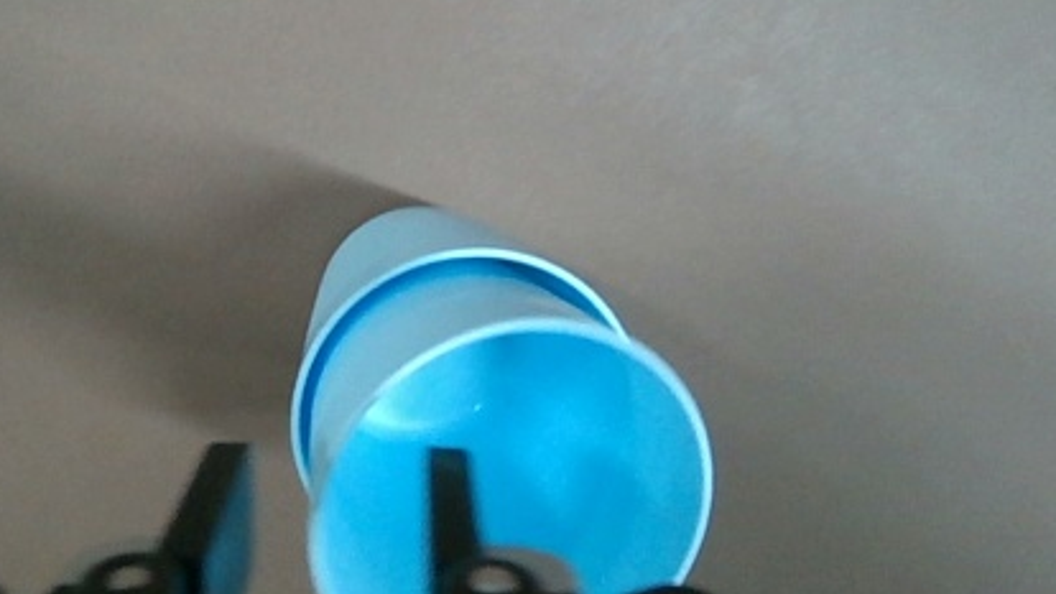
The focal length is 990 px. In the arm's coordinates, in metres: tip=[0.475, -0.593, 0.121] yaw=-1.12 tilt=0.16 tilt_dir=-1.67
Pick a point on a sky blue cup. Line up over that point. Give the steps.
Sky blue cup: pixel (531, 475)
Going straight down, the gripper lands at: (331, 507)
Error right in the image ≈ 0.049 m
Error up in the image ≈ -0.021 m (as if seen from straight overhead; perspective puts the point's pixel above the landing spot)
Image right, in the arm's axes = (cos(yaw), sin(yaw)) = (cos(-1.12), sin(-1.12)) = (0.436, -0.900)
Image up, in the arm's axes = (-sin(yaw), cos(yaw)) = (0.900, 0.436)
Move = error right × image right + error up × image up = 0.049 × (0.436, -0.900) + (-0.021) × (0.900, 0.436) = (0.002, -0.053) m
New position = tip + move = (0.475, -0.593) + (0.002, -0.053) = (0.477, -0.646) m
Distance to move = √(0.002² + (-0.053)²) = 0.053 m
Lined up before moving (within 0.02 m)? 0.053 ≥ 0.02, so no
